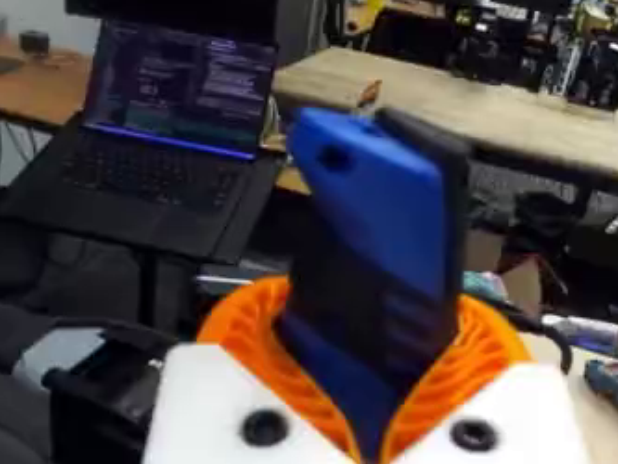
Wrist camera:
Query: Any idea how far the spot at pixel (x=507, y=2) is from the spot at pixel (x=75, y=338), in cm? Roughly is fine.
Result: Roughly 453 cm in a straight line.
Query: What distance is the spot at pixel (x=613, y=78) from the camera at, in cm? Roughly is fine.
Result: Somewhere near 265 cm.
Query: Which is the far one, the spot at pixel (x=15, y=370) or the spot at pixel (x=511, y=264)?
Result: That's the spot at pixel (x=511, y=264).
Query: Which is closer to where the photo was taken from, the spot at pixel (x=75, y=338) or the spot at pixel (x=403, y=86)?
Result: Going with the spot at pixel (x=75, y=338).
